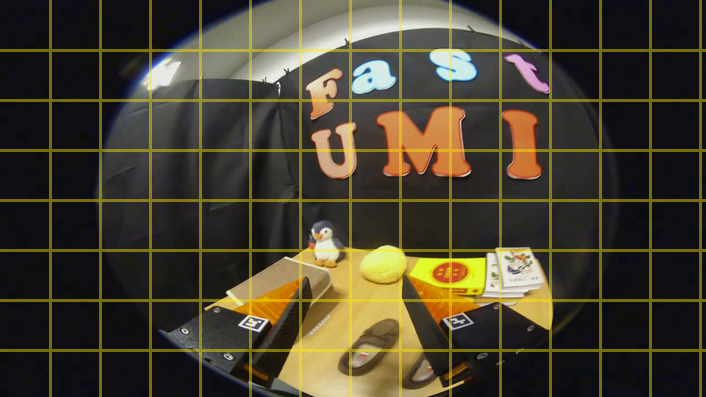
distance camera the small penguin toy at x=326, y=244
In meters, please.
0.758 meters

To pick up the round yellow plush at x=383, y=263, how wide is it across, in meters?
0.167 meters

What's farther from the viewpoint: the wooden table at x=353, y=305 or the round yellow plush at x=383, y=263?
the round yellow plush

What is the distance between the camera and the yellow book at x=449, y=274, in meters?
0.503 meters

